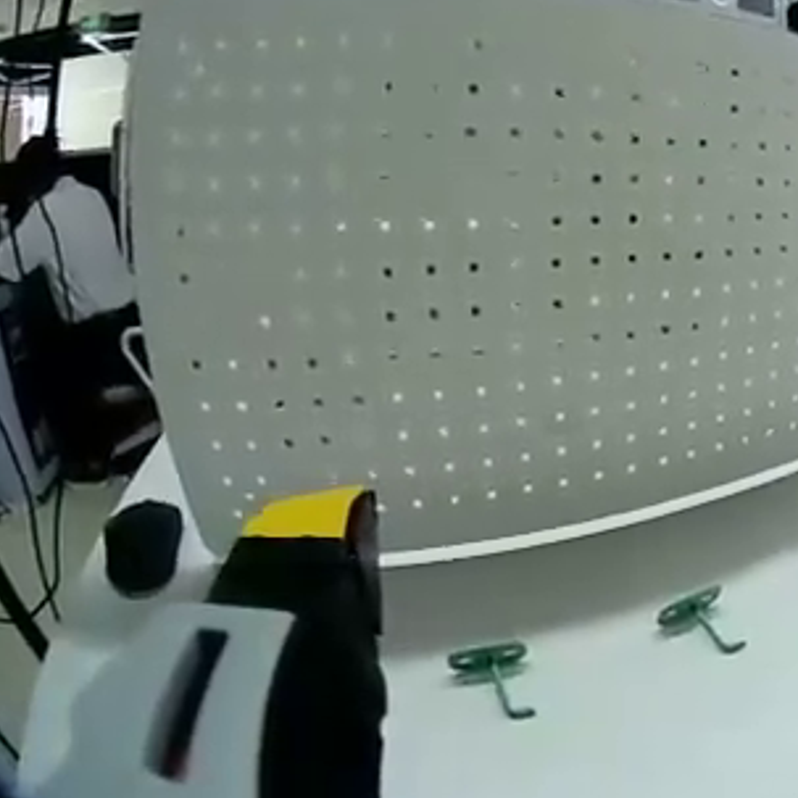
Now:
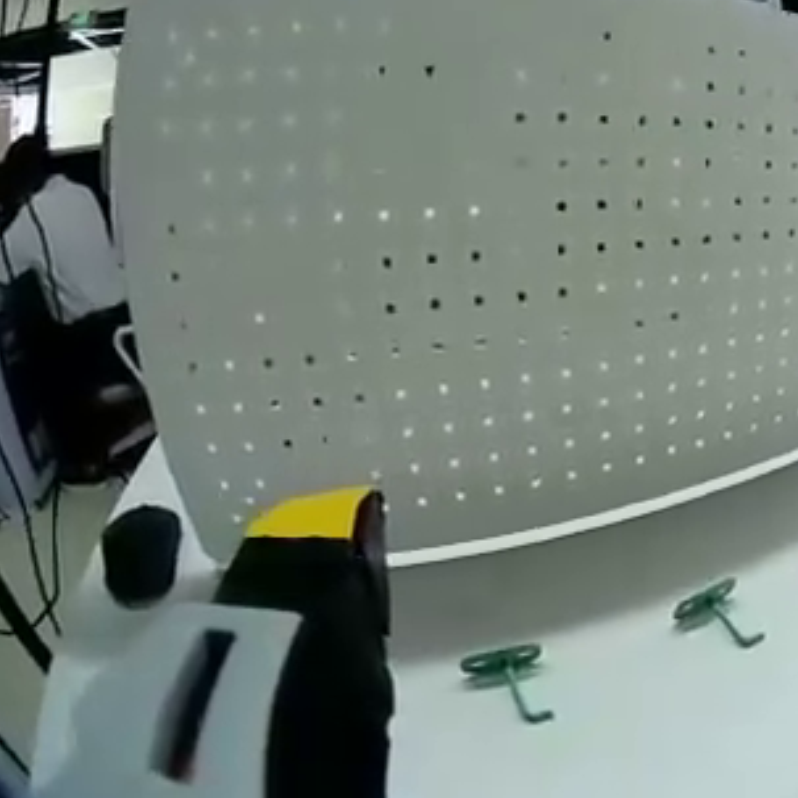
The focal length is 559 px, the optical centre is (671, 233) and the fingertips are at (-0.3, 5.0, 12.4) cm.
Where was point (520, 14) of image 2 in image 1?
[525, 29]
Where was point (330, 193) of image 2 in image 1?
[334, 204]
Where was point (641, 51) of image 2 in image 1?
[643, 67]
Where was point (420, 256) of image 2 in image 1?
[419, 267]
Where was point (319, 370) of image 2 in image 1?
[321, 372]
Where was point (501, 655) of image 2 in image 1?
[486, 652]
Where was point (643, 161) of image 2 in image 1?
[638, 178]
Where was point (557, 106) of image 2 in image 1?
[555, 122]
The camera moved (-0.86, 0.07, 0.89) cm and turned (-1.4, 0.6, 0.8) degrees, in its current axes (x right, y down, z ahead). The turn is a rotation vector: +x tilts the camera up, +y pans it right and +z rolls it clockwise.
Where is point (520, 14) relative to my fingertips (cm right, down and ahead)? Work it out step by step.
Match in image 1: (525, 29)
Lens distortion: too large to triangulate
Estimated depth: about 29.3 cm
Right of the camera: about -8.6 cm
Down from the camera: about -12.5 cm
Offset = (right, down, depth) - fingertips = (-8.6, -12.5, 29.3) - (-0.3, 5.0, 12.4) = (-8.3, -17.5, 16.9) cm
If I closed now, would that point be between the fingertips? no
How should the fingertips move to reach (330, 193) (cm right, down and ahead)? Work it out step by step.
Match in image 1: (334, 204)
Lens distortion: too large to triangulate
Estimated depth: about 25.4 cm
Right of the camera: about -18.0 cm
Down from the camera: about -2.1 cm
Offset = (right, down, depth) - fingertips = (-18.0, -2.1, 25.4) - (-0.3, 5.0, 12.4) = (-17.7, -7.1, 13.0) cm
If I closed now, would that point be between the fingertips? no
